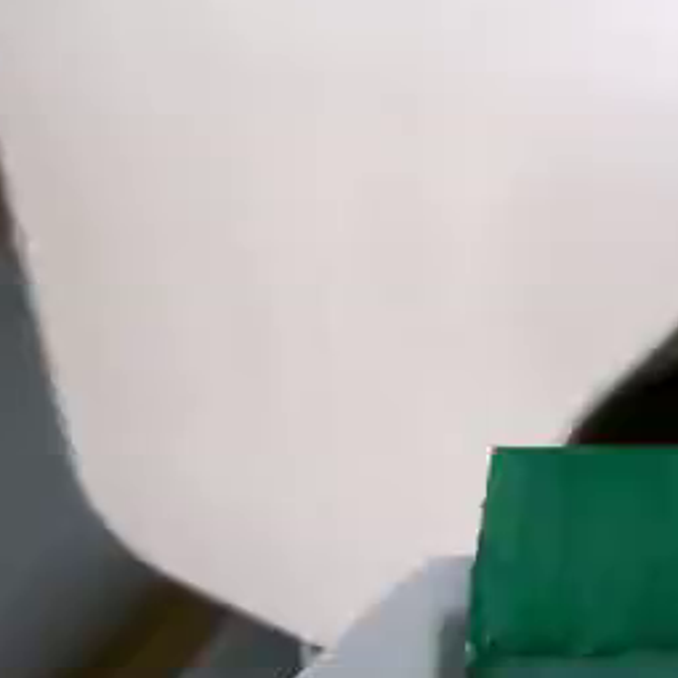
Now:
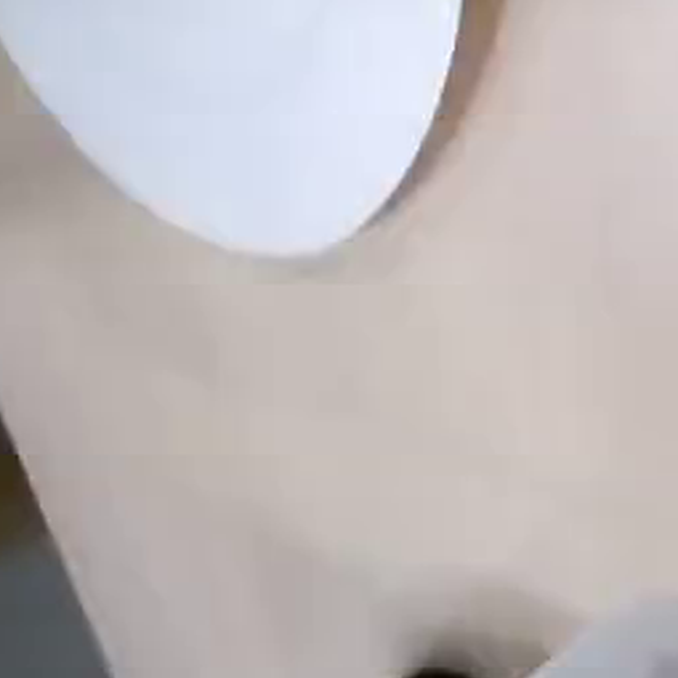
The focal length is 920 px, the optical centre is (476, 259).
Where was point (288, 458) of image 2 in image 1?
out of view
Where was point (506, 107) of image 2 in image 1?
out of view
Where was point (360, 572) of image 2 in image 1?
out of view
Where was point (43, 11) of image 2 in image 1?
out of view
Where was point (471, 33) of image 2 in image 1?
out of view
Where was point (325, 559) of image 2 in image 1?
out of view
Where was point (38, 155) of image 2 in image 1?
out of view
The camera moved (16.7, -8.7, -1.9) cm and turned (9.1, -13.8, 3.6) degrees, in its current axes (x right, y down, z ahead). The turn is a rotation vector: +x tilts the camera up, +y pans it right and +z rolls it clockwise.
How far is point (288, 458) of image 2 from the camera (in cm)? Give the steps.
Match in image 1: out of view, so can't triangulate
Depth by eye: about 23.7 cm
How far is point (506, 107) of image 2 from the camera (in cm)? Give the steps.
Match in image 1: out of view, so can't triangulate
Depth by eye: about 15.1 cm
